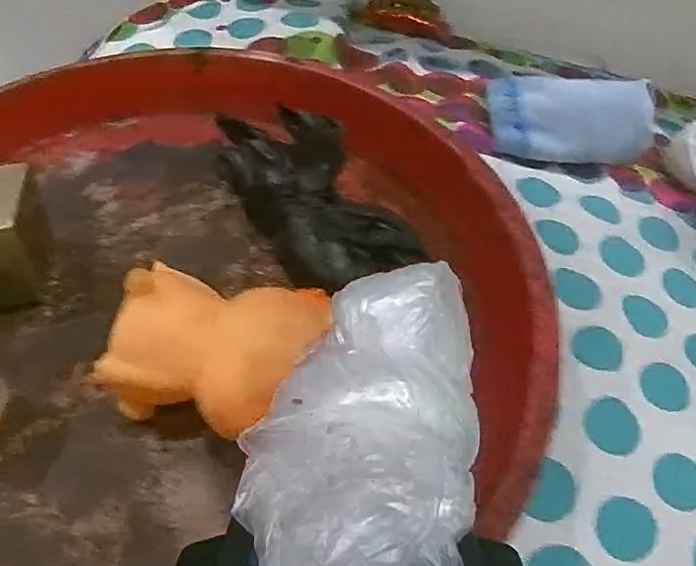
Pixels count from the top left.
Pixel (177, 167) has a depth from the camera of 297 millimetres.
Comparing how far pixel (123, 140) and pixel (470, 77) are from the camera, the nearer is pixel (123, 140).
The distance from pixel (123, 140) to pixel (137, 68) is 41 millimetres.
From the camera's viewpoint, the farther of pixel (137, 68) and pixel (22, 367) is pixel (137, 68).
